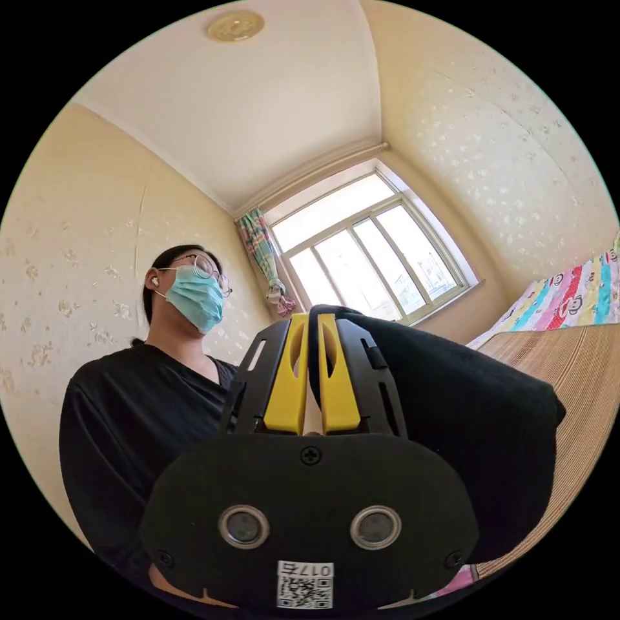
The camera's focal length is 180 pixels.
how far apart the point at (299, 171) and the point at (252, 220)
Report lengths in metres. Just the number.
Answer:
0.81
Tell me the distance between the camera and the point at (252, 220). Report lengths in metres. Just the number.
Answer:
1.72
Determine whether the point at (372, 174) or the point at (214, 350) is closer to the camera.
Answer:
point at (214, 350)
